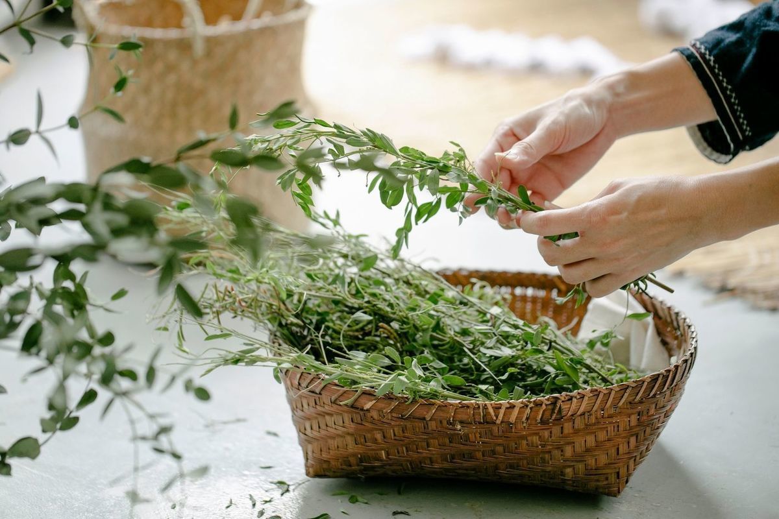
Find the depth of the woven basket seen at column 499, row 429.
a) 599 mm
b) 1787 mm
c) 1035 mm

c

What's the depth to the pile of green herbs seen at column 370, row 319?
a) 602 mm
b) 1171 mm

b

